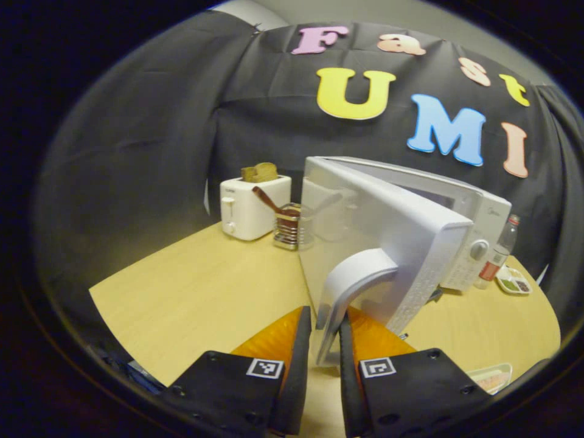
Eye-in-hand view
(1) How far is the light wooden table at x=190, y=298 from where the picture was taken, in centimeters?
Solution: 32.3 centimeters
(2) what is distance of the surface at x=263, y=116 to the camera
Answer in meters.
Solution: 0.799 meters
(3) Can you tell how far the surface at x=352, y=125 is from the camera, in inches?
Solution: 27.6 inches
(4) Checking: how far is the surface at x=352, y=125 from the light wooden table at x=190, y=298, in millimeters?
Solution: 859 millimeters
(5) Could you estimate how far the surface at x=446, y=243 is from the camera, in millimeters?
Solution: 73 millimeters
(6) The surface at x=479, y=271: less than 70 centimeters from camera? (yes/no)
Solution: yes
